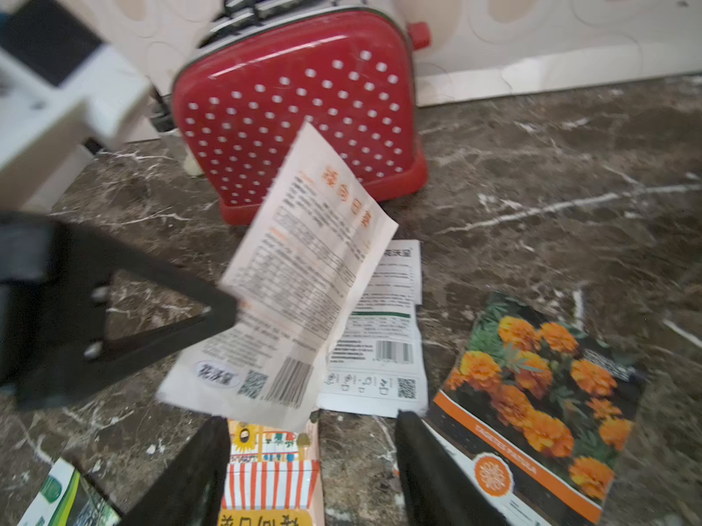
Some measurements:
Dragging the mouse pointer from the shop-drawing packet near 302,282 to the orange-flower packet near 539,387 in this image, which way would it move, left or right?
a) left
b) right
b) right
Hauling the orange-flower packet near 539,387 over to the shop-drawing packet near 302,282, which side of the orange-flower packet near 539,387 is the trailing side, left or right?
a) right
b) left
a) right
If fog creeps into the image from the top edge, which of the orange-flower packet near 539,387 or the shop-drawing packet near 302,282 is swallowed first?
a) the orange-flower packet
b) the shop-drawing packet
b) the shop-drawing packet
